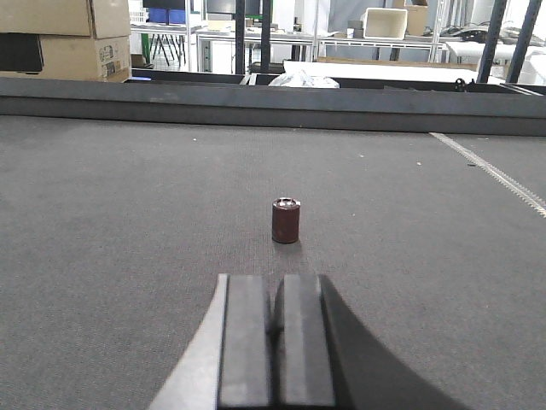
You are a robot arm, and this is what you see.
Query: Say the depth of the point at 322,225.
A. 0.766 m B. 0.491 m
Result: B
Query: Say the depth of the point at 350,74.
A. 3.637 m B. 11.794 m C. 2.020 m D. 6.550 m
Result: C
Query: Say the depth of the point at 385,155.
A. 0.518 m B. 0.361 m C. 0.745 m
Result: C
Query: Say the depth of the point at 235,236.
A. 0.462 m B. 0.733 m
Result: A
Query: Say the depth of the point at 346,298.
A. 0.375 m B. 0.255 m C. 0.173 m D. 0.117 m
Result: A
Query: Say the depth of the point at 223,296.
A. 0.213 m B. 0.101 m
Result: B
